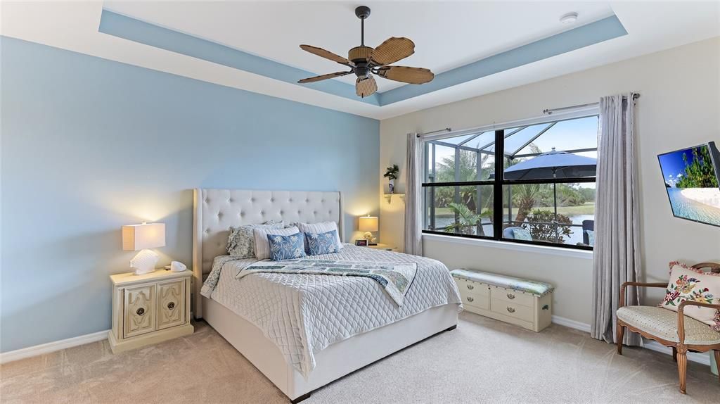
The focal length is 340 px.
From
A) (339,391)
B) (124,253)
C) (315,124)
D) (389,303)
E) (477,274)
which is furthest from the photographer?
(315,124)

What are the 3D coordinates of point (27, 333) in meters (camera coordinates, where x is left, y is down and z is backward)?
(2.79, 1.10, -2.83)

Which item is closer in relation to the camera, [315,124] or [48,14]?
[48,14]

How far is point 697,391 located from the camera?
2326mm

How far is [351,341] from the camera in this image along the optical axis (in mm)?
2521

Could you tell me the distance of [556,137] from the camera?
3.73 m

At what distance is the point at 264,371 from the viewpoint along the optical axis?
8.23 feet

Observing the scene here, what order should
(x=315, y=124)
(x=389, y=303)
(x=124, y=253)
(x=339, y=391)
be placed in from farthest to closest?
(x=315, y=124) > (x=124, y=253) > (x=389, y=303) > (x=339, y=391)

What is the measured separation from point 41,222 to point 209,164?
1.51 metres

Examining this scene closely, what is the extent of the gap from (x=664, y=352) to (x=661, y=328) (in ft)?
2.39

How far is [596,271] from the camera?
3.22m

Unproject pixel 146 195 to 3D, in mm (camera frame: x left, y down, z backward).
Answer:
(2148, -67, -3387)

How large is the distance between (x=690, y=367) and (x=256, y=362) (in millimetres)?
3449

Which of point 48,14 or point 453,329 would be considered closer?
point 48,14

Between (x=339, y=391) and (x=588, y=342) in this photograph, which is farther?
(x=588, y=342)

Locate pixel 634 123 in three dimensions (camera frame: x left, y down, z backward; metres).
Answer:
(-2.50, -0.71, -3.06)

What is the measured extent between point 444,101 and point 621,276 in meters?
2.79

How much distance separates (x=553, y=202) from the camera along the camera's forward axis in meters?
3.77

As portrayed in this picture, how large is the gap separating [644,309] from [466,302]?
5.46 ft

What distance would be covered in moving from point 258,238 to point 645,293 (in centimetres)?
367

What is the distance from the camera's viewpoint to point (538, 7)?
2.64 meters

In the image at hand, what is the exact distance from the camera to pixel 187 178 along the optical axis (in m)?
3.65

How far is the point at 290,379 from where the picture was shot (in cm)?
221
